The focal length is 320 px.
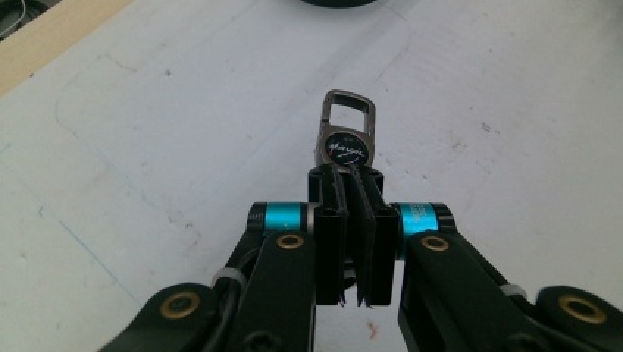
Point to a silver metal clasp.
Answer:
(346, 132)

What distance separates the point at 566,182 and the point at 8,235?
17.10 inches

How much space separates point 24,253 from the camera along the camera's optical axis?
233mm

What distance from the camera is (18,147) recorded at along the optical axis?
262mm

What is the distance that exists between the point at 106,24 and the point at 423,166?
12.83 inches

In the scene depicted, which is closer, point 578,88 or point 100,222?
point 100,222

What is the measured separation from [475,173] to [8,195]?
370 mm

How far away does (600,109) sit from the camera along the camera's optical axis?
27.8 cm

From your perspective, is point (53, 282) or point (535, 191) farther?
point (535, 191)

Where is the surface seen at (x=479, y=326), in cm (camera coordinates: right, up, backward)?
(2.6, -2.4, -5.0)

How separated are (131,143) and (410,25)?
0.276 meters

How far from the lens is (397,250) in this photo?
8.4 centimetres

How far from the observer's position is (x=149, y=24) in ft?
1.007

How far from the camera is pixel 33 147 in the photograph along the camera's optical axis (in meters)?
0.262

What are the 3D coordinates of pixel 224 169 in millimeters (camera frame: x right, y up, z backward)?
(-70, 5, -256)

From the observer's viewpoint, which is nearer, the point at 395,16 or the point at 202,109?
the point at 202,109

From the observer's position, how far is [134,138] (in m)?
0.265

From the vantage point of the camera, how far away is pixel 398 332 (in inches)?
8.50
